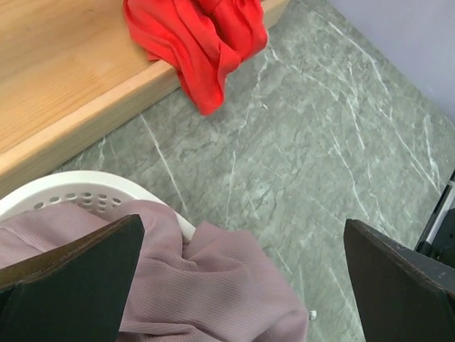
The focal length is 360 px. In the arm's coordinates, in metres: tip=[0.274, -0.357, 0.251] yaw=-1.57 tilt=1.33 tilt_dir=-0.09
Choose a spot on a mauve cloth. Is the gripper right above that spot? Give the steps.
Mauve cloth: pixel (214, 327)
Going straight down, the gripper lands at: (195, 266)
Offset right in the picture ≈ 0.013 m
Offset up in the picture ≈ -0.036 m
Picture right, in the arm's axes = (cos(yaw), sin(yaw)) = (cos(-1.57), sin(-1.57)) = (0.001, -1.000)
Picture up, in the arm's axes = (-sin(yaw), cos(yaw)) = (1.000, 0.001)
Move = offset right × picture right + offset up × picture up = 0.013 × (0.001, -1.000) + (-0.036) × (1.000, 0.001) = (-0.036, -0.013) m
New position = tip + move = (0.274, -0.357) + (-0.036, -0.013) = (0.238, -0.370) m
Length of the move = √((-0.036)² + (-0.013)²) = 0.038 m
Lined up (within 0.02 m)? 0.038 ≥ 0.02, so no
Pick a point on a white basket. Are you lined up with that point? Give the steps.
White basket: pixel (97, 190)
Going straight down, the gripper lands at: (195, 266)
Offset right in the picture ≈ -0.073 m
Offset up in the picture ≈ 0.066 m
Picture right, in the arm's axes = (cos(yaw), sin(yaw)) = (cos(-1.57), sin(-1.57)) = (0.001, -1.000)
Picture up, in the arm's axes = (-sin(yaw), cos(yaw)) = (1.000, 0.001)
Move = offset right × picture right + offset up × picture up = -0.073 × (0.001, -1.000) + 0.066 × (1.000, 0.001) = (0.066, 0.073) m
New position = tip + move = (0.274, -0.357) + (0.066, 0.073) = (0.340, -0.284) m
Length of the move = √(0.066² + 0.073²) = 0.098 m
Lined up (within 0.02 m)? 0.098 ≥ 0.02, so no
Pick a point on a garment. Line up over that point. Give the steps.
Garment: pixel (196, 15)
Going straight down, the gripper lands at: (195, 266)
Offset right in the picture ≈ -0.016 m
Offset up in the picture ≈ 0.247 m
Picture right, in the arm's axes = (cos(yaw), sin(yaw)) = (cos(-1.57), sin(-1.57)) = (0.001, -1.000)
Picture up, in the arm's axes = (-sin(yaw), cos(yaw)) = (1.000, 0.001)
Move = offset right × picture right + offset up × picture up = -0.016 × (0.001, -1.000) + 0.247 × (1.000, 0.001) = (0.247, 0.016) m
New position = tip + move = (0.274, -0.357) + (0.247, 0.016) = (0.521, -0.341) m
Length of the move = √(0.247² + 0.016²) = 0.248 m
Already lined up (within 0.02 m)? 0.248 ≥ 0.02, so no
